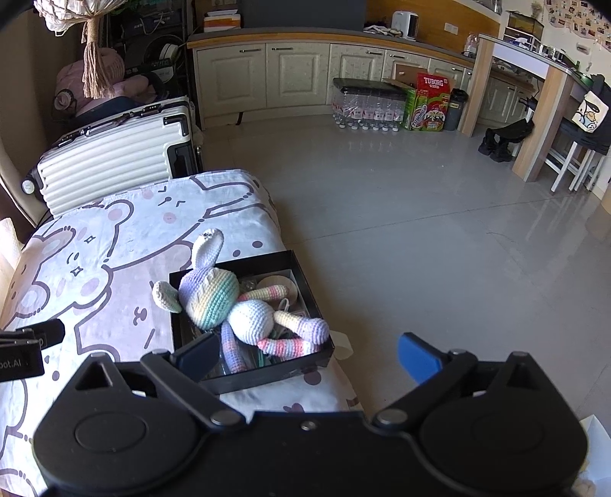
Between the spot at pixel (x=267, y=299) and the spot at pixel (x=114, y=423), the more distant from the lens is the spot at pixel (x=267, y=299).
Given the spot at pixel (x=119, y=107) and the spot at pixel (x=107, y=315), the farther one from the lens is the spot at pixel (x=119, y=107).
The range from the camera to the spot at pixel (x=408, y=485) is 4 centimeters.
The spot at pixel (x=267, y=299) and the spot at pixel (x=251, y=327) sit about 6 centimeters from each other.
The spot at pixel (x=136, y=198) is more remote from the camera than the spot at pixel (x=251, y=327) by 25 centimeters.
